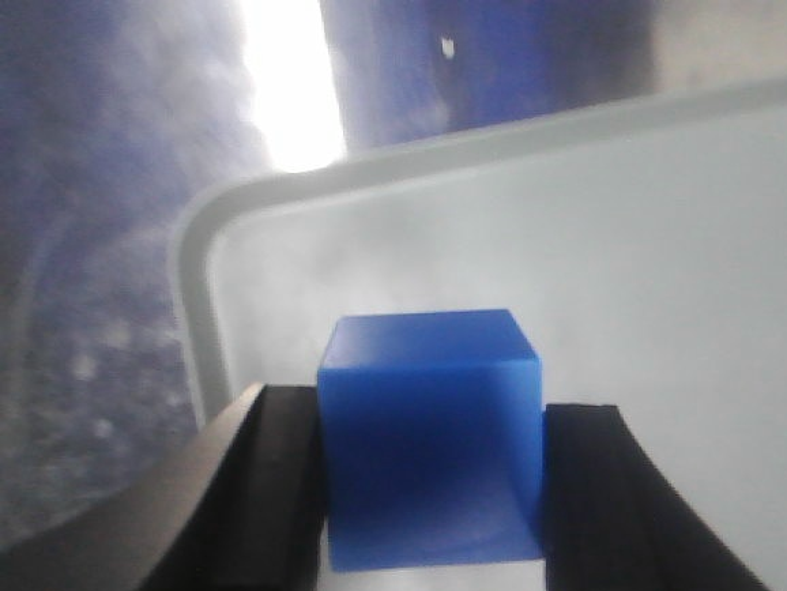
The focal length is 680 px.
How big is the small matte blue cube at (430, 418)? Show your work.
Actual span: about 4.4 cm
Edges: (426, 313), (437, 565)
Span in the image = sqrt((437 - 426)^2 + (565 - 313)^2) = 252 px
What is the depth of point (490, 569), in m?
0.254
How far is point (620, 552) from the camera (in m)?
0.081
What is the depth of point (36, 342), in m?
0.234
